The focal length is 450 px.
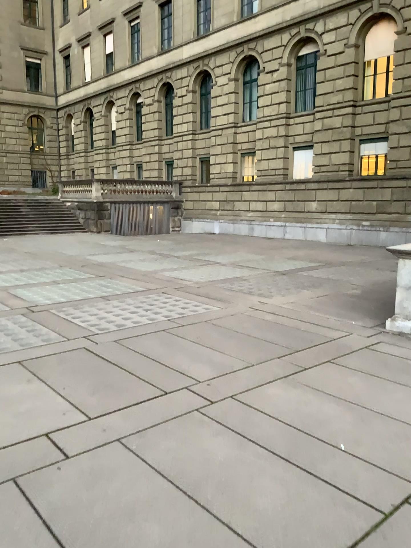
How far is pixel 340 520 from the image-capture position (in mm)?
2475

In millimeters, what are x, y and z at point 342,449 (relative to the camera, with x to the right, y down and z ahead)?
(965, 1271, 3180)

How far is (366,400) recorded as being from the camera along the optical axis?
3953 millimetres

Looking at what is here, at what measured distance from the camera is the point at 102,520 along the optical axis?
8.03ft

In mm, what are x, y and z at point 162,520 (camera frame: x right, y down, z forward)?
(-226, 1362, 2453)

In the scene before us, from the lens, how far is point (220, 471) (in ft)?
9.59

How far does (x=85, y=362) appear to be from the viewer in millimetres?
4805

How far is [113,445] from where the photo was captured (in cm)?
321

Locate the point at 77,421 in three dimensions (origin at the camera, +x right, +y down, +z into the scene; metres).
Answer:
(-1.00, 1.20, 3.55)

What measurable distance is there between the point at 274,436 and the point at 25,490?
1.71m

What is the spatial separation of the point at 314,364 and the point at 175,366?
1.47 metres

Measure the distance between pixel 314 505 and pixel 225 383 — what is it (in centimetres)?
180

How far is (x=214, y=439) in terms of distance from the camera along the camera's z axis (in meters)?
3.32

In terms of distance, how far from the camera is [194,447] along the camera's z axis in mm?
3199

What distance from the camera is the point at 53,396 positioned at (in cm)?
399
